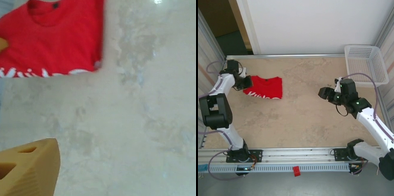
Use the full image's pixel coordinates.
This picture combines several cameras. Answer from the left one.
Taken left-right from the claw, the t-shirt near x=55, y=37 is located 14.7 centimetres to the left.
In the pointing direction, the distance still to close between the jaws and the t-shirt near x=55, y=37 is 34.7 centimetres.
